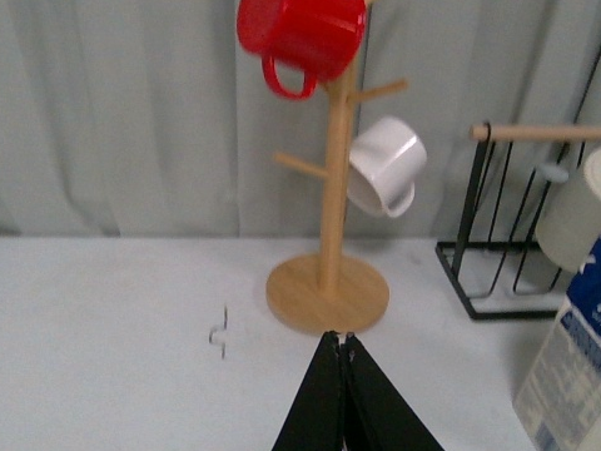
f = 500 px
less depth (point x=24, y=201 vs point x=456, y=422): point x=456, y=422
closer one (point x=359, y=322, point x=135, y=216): point x=359, y=322
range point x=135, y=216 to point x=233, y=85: 20.2 cm
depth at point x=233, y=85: 49.4 cm
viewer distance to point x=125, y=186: 55.2 cm
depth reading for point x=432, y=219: 61.1 cm
